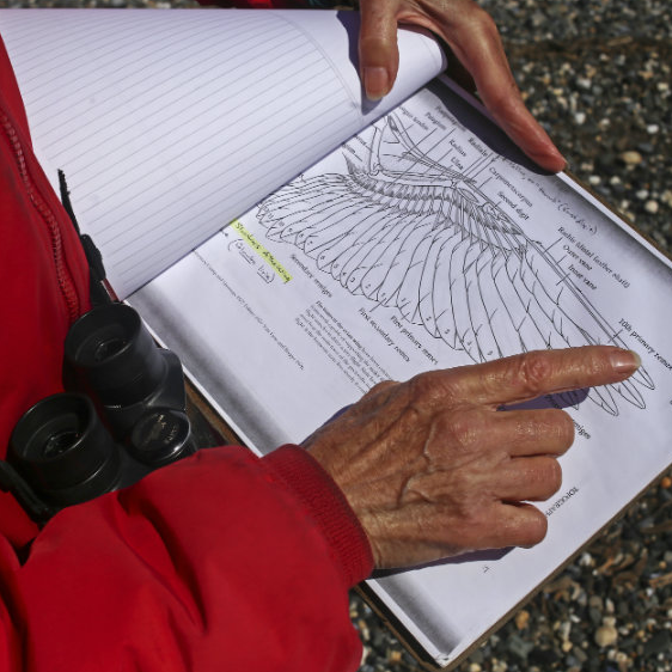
Q1. What's the z-distance of the open notebook near (368, 256) from the camera, in centimetres?
A1. 53

Q2. What's the z-distance of the binoculars near (104, 413) from the camera, in centimetres?
A2. 49

Q3. What's the z-distance of the red knit cuff near (324, 508) from the camera, in centimetres?
A3. 42

Q4. What's the z-distance of the lined notebook page near (188, 114) from the camera, in centimetres?
A4. 53

Q5. What's the z-distance of point (154, 218) from the camera, in centimetres?
A5. 52

Q6. What's the z-distance of point (475, 592) from the camera, in centimetres?
A6. 45

Q7. Could you figure out which of point (496, 201) and point (515, 557) is farther away?
A7. point (496, 201)

